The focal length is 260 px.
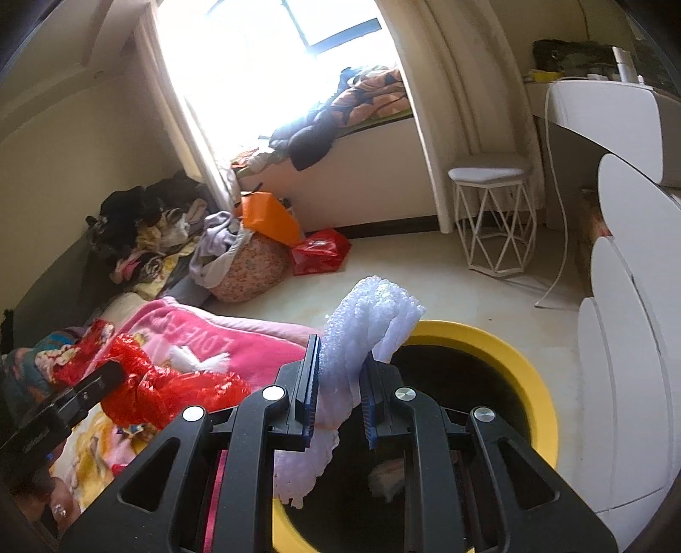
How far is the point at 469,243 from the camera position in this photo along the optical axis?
1.06 metres

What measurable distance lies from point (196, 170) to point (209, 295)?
3.085 ft

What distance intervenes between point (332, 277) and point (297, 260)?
27.7 centimetres

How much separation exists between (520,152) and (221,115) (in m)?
2.08

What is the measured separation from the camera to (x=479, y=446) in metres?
0.05

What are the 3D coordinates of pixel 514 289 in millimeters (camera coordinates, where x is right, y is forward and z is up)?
(678, 843, -41)

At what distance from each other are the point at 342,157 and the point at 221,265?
3.015ft

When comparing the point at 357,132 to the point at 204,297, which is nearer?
the point at 357,132

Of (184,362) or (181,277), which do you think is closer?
(184,362)

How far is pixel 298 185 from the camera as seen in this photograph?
157.2cm

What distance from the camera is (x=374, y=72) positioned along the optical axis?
3.291 ft

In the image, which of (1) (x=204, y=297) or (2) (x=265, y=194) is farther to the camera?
(1) (x=204, y=297)

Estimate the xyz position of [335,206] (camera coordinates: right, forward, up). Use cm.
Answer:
(-2.3, 157.6, 44.7)

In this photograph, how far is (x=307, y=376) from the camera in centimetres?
8.6

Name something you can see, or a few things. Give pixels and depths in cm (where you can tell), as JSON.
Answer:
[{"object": "white foam net sleeve", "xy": [366, 323]}, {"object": "bin", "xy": [383, 481], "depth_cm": 27.7}, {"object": "red bag", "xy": [162, 383], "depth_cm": 13.3}]

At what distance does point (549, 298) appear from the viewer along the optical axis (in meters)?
0.73

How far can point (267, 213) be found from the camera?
1468mm

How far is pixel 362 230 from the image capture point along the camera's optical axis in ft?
5.29
